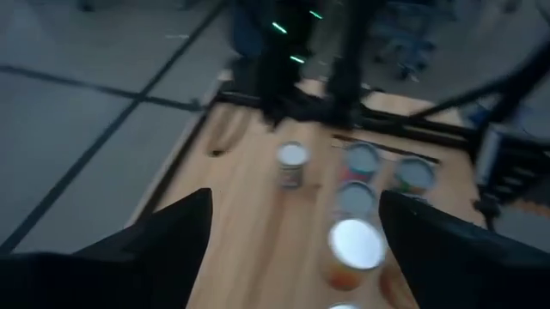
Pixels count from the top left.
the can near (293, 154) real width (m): 0.053
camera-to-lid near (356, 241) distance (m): 0.338
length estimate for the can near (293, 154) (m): 0.111
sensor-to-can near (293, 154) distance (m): 0.606
